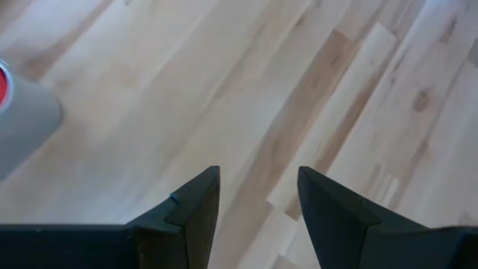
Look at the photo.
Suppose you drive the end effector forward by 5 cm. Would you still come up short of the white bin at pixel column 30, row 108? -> yes
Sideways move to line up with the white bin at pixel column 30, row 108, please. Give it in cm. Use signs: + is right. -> -18.0
